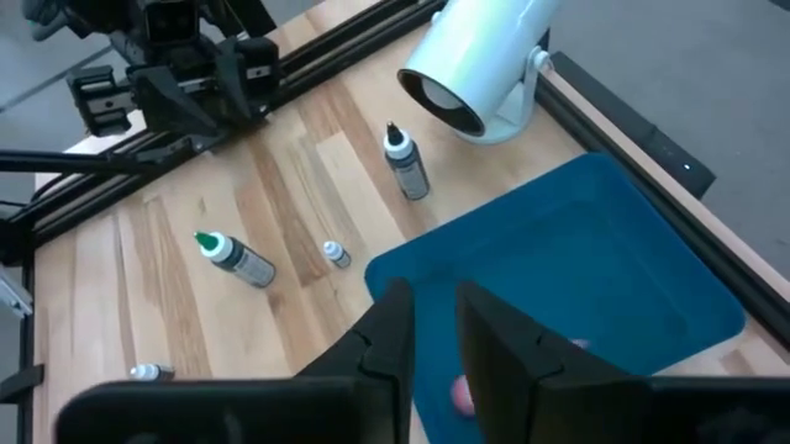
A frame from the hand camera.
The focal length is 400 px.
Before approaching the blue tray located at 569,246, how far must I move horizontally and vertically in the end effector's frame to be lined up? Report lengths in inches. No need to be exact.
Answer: 7 in right / 4 in down
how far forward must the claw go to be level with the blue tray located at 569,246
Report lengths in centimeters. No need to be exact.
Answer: 28 cm
